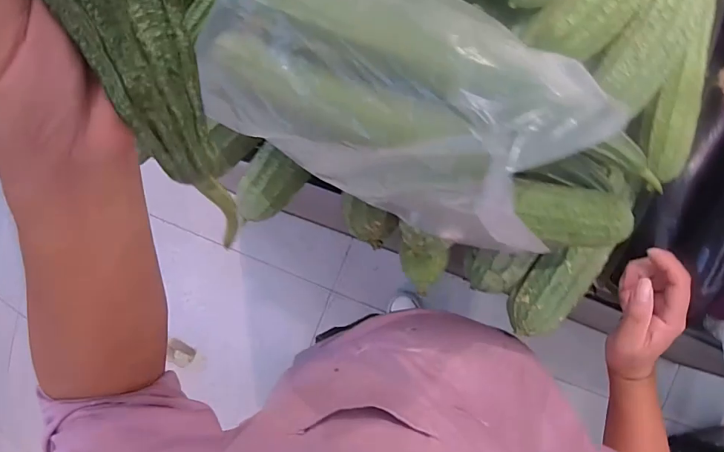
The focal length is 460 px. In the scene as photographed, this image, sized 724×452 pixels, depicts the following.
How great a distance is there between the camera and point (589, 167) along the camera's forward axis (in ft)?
0.995

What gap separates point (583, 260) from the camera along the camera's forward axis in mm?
364

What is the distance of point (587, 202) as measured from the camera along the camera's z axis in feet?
0.913

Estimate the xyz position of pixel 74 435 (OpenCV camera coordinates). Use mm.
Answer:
(-163, 115, 200)

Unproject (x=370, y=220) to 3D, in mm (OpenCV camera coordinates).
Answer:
(7, -5, 387)

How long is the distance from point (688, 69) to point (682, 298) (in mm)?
189

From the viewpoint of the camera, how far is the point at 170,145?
0.440ft

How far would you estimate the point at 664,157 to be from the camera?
312mm

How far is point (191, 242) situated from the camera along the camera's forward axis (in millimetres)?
1360

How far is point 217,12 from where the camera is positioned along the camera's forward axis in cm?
29.1

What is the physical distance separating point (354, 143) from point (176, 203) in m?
1.238

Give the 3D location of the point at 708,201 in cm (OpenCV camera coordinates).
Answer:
(32.8, -3.2, 34.1)

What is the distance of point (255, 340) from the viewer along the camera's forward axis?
136.5 centimetres

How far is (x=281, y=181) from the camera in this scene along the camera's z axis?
1.293 ft

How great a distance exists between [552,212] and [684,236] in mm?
202
